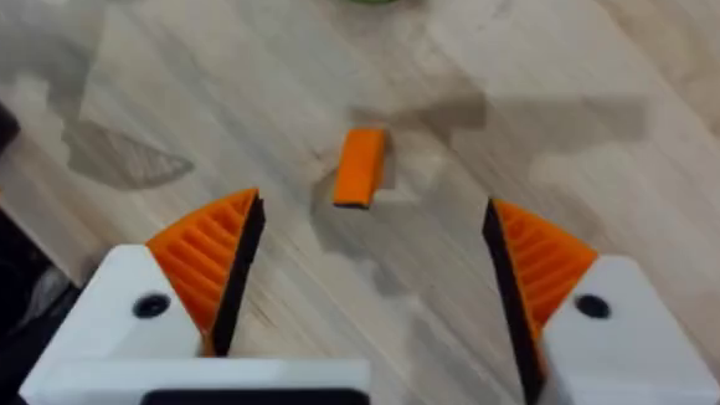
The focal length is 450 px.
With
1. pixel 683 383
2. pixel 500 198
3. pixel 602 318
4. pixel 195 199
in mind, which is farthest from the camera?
pixel 195 199

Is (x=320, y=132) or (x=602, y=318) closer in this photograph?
(x=602, y=318)

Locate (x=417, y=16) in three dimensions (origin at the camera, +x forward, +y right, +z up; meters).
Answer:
(0.308, 0.040, 0.128)

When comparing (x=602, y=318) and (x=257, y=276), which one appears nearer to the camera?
(x=602, y=318)

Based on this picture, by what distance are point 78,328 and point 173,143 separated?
0.253 metres

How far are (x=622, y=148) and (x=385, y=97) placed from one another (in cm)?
16.4

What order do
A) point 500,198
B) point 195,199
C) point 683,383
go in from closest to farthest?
point 683,383 → point 500,198 → point 195,199

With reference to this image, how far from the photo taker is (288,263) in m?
0.355

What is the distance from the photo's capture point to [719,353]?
32.0 centimetres

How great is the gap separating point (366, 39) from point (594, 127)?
16.6cm

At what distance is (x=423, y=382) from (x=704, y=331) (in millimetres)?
201

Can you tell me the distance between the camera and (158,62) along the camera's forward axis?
1.112 feet

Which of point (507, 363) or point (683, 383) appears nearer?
point (683, 383)

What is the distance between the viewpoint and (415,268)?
1.117ft

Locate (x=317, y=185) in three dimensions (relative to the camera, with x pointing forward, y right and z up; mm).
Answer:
(339, -32, 13)

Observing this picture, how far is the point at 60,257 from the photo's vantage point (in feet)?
1.256

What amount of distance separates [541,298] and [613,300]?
24 mm

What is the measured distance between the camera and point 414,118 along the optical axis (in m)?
0.320

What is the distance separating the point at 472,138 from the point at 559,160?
0.061 meters

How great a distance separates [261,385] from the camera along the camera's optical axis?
0.099 m

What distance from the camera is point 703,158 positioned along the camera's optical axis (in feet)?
0.977

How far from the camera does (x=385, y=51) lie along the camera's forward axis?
31.5cm

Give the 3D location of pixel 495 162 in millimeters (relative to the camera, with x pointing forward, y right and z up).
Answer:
(317, 95, 28)
